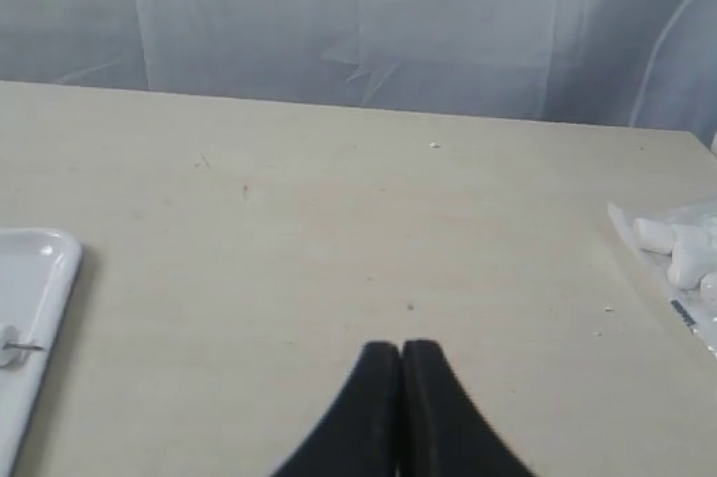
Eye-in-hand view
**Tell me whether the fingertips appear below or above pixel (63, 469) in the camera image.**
above

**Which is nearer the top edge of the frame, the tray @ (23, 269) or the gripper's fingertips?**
the tray @ (23, 269)

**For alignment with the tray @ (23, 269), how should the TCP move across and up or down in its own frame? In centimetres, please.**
left 22.8 cm, down 10.5 cm

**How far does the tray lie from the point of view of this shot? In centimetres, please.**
41.2 cm

